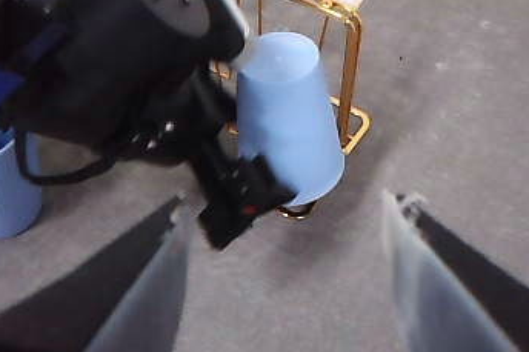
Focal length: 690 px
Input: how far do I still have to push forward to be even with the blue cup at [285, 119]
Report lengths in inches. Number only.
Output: 10.6
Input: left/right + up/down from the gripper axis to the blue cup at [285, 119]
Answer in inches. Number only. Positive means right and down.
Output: -0.3, 4.1
